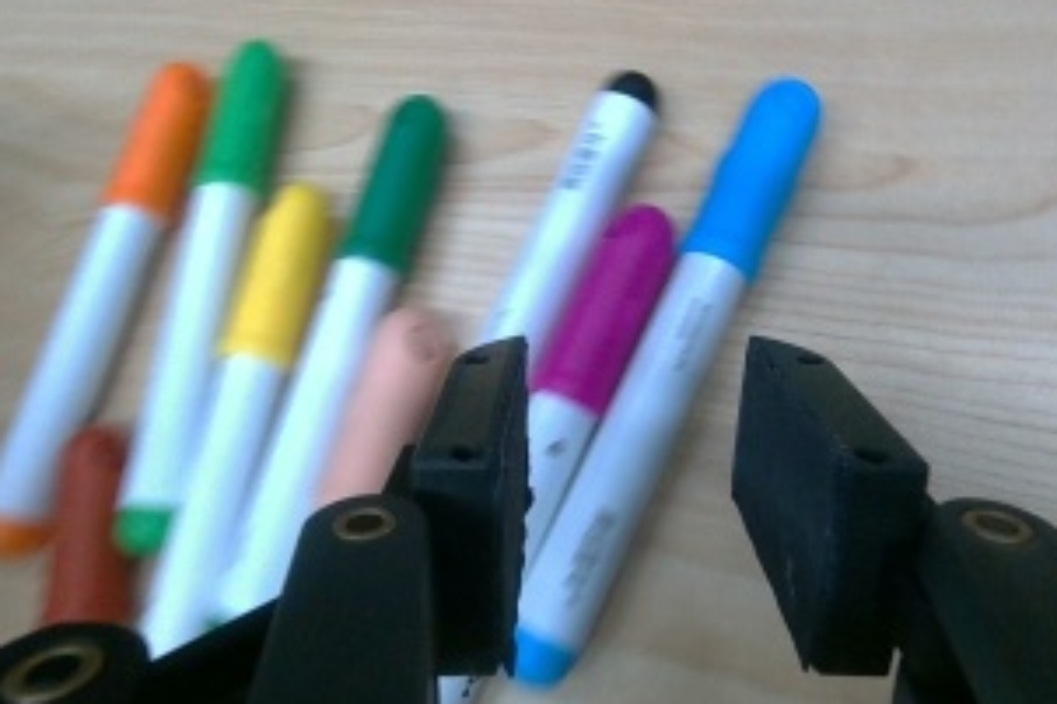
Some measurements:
<question>Which direction, left or right, must x grow across the image so that the magenta-capped marker seen at [582, 362] gets a larger x than the light blue marker seen at [754, 187]?</question>
<answer>left</answer>
<question>Which way should the gripper drift, left or right, to bump into the light blue marker seen at [754, 187]?</question>
<answer>right</answer>
<question>With y pointing up, when moving the mouse from the magenta-capped marker seen at [582, 362] to the light blue marker seen at [754, 187], is the vertical offset negative or positive?</question>
<answer>positive</answer>
<question>Reading the image from its top edge downward, does the light blue marker seen at [754, 187] come before the magenta-capped marker seen at [582, 362]?</question>
<answer>yes</answer>
